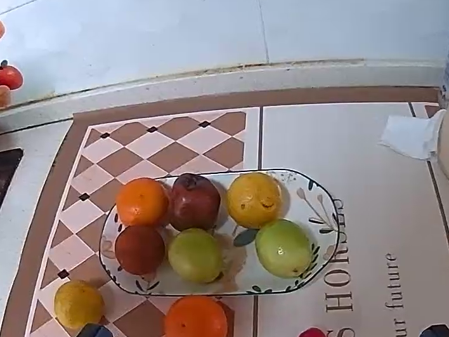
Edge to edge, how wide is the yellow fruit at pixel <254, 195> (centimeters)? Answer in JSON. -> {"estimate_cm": 5.8}
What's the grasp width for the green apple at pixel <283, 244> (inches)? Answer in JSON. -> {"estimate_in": 2.1}
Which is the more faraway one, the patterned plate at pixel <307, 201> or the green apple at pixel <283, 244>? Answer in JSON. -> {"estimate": "patterned plate"}
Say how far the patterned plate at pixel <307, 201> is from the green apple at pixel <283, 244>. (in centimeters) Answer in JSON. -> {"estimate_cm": 9.0}
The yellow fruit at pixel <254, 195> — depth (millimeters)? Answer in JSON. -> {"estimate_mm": 407}
